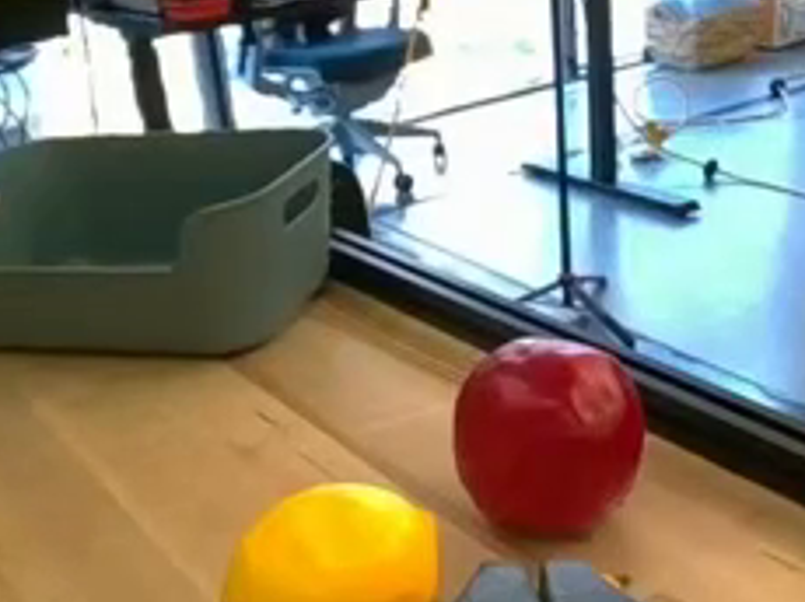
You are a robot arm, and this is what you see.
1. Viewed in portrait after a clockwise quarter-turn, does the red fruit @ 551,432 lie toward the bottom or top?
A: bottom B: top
A
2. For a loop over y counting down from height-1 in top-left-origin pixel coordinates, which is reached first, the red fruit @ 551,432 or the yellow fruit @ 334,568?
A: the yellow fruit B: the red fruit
A
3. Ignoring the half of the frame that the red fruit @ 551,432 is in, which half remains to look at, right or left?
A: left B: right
A
